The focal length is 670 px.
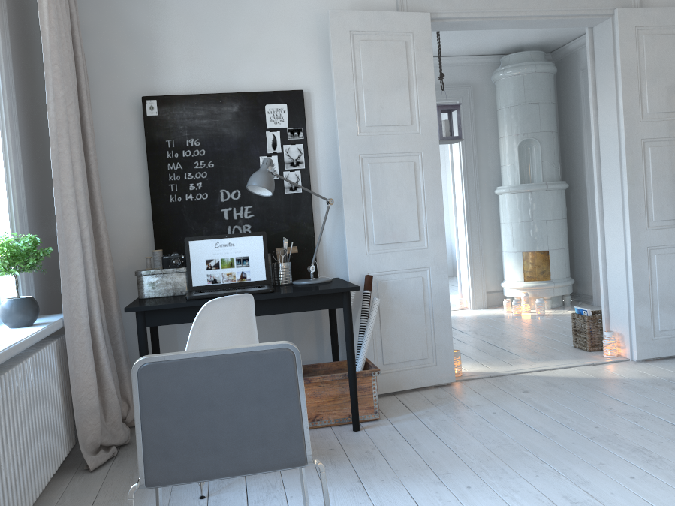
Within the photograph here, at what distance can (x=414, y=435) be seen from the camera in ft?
10.9

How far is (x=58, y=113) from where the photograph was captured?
122 inches

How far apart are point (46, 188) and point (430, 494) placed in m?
2.60

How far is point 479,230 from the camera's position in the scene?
7.45 meters

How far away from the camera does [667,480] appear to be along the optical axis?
2573mm

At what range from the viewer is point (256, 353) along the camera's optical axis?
1696 mm

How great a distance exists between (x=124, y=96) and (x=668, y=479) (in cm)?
339

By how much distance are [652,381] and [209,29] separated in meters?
3.39

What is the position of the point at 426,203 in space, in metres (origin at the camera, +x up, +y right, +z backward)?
(0.31, 0.56, -4.15)

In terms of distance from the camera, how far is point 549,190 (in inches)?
273

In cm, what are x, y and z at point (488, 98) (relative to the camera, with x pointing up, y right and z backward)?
(173, 170, -747)

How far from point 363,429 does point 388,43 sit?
228 cm

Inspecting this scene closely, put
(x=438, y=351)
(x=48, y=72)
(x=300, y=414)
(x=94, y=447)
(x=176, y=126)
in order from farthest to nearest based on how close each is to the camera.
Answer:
(x=438, y=351) > (x=176, y=126) > (x=94, y=447) > (x=48, y=72) > (x=300, y=414)

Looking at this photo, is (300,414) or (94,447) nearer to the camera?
(300,414)

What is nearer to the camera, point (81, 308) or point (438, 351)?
point (81, 308)

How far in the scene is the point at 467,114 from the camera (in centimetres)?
738

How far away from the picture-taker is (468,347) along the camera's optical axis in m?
5.38

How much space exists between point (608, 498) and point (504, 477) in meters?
0.41

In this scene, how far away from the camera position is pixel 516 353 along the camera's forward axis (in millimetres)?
5032

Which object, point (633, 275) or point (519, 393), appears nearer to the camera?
point (519, 393)

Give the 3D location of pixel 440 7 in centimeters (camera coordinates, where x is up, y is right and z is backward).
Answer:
(155, 65, -418)

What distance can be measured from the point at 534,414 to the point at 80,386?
2302 mm

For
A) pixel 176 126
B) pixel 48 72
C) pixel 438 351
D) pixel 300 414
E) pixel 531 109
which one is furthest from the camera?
pixel 531 109
